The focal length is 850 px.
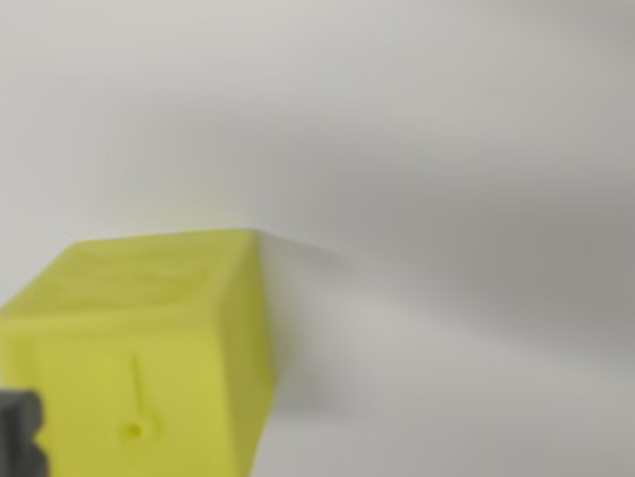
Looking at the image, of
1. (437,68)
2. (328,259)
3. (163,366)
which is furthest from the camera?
(328,259)

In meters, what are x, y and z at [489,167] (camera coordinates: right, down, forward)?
(0.049, -0.020, 0.240)

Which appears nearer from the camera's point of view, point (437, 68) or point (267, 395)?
point (437, 68)

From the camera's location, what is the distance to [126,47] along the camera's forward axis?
237mm

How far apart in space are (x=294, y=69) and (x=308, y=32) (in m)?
0.01

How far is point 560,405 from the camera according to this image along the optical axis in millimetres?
264

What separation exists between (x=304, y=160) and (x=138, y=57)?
53 mm

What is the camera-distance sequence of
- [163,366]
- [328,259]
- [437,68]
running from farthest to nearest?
[328,259] → [437,68] → [163,366]

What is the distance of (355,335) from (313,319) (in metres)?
0.01

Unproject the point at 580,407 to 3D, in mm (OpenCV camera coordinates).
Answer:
(82, 53, 264)

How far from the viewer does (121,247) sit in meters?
0.25

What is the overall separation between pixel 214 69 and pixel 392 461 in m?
0.13

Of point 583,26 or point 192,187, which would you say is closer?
point 583,26

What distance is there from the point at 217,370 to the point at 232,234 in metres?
0.05

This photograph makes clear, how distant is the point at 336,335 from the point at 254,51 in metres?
0.09

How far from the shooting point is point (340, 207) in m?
0.25

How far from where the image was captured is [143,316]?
208 mm

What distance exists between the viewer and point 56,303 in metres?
0.22

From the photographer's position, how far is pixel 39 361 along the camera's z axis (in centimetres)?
21.4

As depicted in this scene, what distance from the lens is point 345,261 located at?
0.830ft

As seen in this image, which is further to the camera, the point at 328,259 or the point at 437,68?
the point at 328,259

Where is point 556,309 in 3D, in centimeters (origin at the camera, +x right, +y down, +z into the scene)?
(7.2, 2.2, 25.3)

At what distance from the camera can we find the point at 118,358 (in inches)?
8.35
